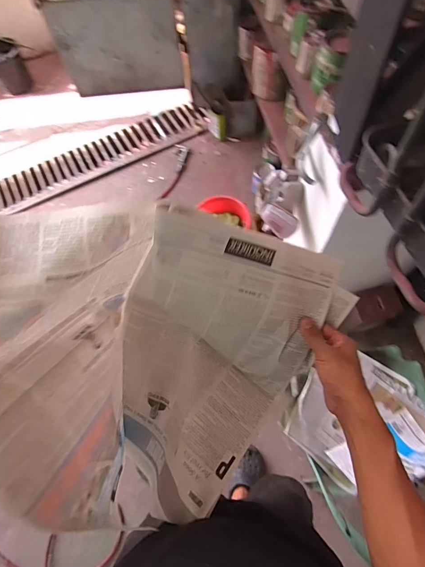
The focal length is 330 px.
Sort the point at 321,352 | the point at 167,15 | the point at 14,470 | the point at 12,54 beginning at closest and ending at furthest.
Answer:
the point at 14,470 < the point at 321,352 < the point at 167,15 < the point at 12,54

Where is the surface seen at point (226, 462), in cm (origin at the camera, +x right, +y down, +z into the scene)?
(2.2, 26.6, 49.6)

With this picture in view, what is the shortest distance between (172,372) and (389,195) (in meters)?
0.47

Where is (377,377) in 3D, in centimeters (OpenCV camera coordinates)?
(49.1, 27.9, 97.5)

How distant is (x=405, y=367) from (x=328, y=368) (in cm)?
69.7

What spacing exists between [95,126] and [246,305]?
209.5cm

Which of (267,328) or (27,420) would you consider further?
(267,328)

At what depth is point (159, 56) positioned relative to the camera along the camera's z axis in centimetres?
160.4

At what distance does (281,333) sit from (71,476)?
1.096 ft

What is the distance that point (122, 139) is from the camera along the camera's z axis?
2.05 meters

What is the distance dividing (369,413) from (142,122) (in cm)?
213.0

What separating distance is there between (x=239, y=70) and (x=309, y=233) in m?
1.31

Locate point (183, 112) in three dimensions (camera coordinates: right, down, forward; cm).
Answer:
(-17.6, -106.9, 209.8)

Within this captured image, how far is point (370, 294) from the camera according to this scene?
4.051 feet

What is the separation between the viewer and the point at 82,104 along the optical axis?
85.57 inches

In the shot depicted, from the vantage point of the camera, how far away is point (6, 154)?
216.4 centimetres

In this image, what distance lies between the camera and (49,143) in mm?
2066

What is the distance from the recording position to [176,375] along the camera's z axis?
587mm

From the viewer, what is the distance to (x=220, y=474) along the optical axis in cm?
48.7

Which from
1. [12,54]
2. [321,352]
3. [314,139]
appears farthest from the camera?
[12,54]

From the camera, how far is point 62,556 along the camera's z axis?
1.26 metres

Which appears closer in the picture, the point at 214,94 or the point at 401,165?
the point at 401,165

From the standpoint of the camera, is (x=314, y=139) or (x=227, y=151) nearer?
(x=314, y=139)
